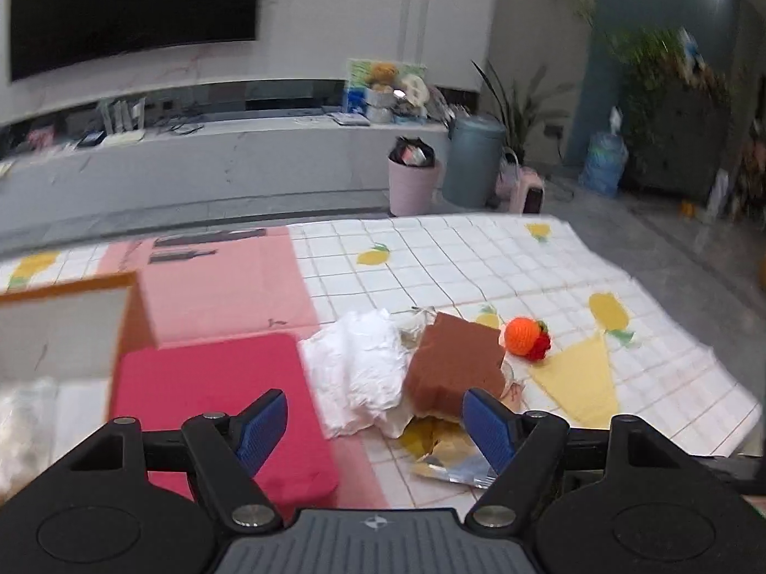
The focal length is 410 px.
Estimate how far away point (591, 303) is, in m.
0.528
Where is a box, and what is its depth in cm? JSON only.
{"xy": [71, 334], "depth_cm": 30.5}
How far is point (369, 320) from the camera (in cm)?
38.1
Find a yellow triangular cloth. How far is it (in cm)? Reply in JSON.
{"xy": [576, 376], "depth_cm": 40.9}
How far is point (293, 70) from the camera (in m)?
1.639
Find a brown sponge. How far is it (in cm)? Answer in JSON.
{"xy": [457, 356], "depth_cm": 32.1}
